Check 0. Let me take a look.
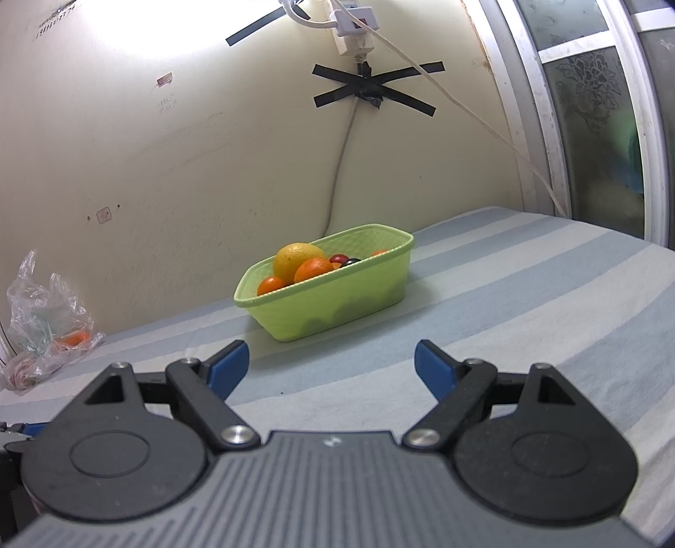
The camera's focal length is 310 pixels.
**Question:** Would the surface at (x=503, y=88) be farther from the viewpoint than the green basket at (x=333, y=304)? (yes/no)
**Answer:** yes

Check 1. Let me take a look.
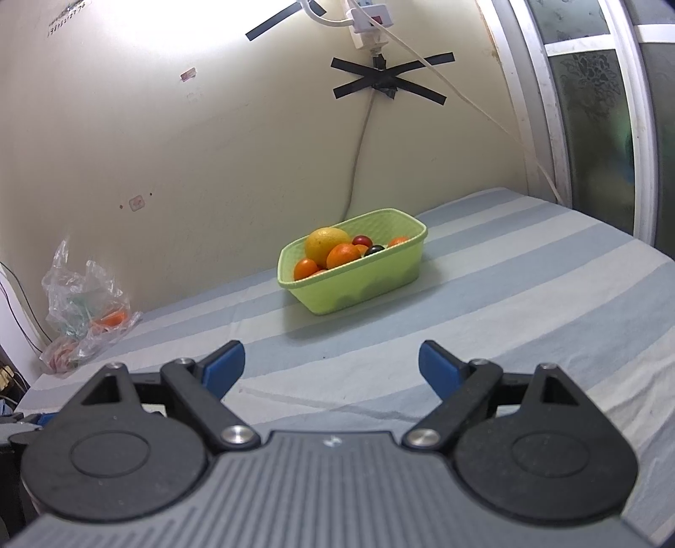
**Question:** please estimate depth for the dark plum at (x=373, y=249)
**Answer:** 33.6 centimeters

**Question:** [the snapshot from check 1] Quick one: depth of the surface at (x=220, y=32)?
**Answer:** 40.8 centimeters

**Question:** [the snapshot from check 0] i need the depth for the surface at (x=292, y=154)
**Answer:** 46.7 centimeters

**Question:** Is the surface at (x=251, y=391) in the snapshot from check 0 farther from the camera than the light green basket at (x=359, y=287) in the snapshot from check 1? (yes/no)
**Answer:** no

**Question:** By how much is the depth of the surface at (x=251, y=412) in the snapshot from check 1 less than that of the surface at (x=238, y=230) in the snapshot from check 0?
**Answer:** 24.9 centimeters

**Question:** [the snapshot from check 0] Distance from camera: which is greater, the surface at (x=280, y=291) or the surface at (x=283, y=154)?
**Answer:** the surface at (x=283, y=154)

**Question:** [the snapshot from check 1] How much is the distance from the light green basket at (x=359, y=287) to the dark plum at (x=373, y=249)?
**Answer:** 4.4 centimeters

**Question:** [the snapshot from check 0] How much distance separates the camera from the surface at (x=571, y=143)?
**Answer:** 38.8 centimeters

